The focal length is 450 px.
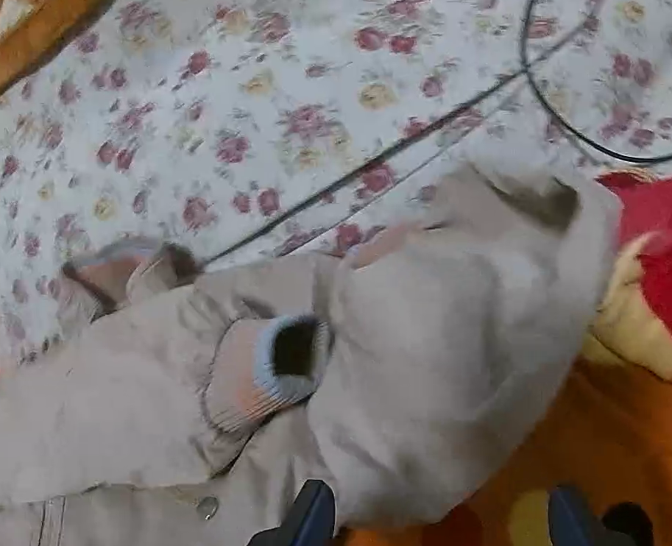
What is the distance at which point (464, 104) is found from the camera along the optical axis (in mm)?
313

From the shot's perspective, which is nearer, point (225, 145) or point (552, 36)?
point (552, 36)

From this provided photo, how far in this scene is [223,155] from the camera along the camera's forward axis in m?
0.358

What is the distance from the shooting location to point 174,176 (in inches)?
14.50

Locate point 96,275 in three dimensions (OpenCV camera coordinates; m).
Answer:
(-0.224, -0.009, 0.381)

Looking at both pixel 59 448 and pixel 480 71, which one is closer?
pixel 59 448

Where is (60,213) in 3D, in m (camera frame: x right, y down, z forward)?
(-0.283, -0.074, 0.399)

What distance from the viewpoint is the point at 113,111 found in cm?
39.0

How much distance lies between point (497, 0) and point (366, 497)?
359 mm

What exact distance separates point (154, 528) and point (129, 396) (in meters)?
0.081

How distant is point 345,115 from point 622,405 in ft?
0.901

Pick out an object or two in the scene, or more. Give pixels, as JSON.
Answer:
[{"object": "orange checked cloth", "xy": [18, 8]}, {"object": "black cable", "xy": [524, 59]}]

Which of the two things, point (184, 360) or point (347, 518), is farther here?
point (184, 360)

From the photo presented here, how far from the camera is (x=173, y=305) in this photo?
0.282m

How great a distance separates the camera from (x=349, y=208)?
34.9cm

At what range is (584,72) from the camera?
0.288m

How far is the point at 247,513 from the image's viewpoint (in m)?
0.180

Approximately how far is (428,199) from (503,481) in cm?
22.1
